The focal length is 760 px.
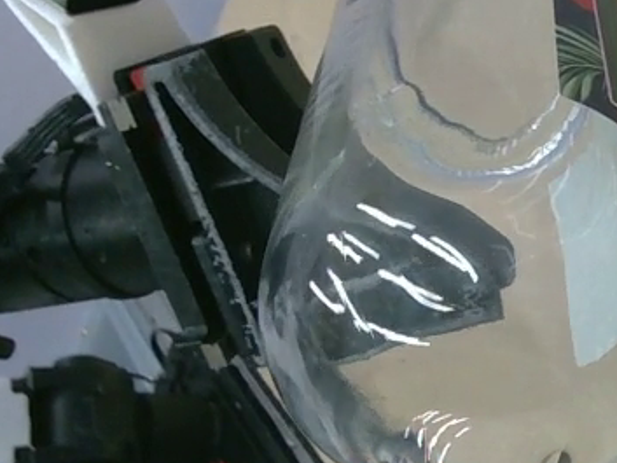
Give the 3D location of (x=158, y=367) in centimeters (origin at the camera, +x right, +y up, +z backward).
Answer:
(-13.0, -12.4, -72.1)

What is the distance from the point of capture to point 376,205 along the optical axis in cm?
14.1

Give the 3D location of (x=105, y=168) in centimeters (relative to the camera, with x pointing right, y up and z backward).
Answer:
(-6.4, 2.0, -27.5)

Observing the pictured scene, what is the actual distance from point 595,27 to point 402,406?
97 millimetres

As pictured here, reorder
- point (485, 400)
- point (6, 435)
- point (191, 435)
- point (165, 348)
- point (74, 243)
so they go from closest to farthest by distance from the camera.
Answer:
point (485, 400)
point (74, 243)
point (6, 435)
point (191, 435)
point (165, 348)

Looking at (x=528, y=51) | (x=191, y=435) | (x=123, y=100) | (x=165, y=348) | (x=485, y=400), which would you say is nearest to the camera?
(x=485, y=400)

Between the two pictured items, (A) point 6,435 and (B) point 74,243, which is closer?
(B) point 74,243

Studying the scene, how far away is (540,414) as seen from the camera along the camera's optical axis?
12.2cm

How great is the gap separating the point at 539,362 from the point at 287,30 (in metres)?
0.56

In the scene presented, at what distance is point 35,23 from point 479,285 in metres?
0.17

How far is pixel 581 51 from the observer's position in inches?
6.18

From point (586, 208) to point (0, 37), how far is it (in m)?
0.68

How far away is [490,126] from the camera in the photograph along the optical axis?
0.470 ft

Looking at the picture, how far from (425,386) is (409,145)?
4.6 cm

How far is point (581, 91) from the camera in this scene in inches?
5.78

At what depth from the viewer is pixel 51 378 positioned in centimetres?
55.1

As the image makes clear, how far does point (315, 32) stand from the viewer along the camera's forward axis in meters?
0.62

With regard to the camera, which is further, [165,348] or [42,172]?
[165,348]

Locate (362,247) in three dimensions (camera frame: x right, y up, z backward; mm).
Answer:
(10, -3, -139)

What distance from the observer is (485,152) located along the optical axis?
0.459 feet

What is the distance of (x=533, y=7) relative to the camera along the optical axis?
0.17 meters

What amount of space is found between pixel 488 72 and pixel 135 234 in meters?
0.15
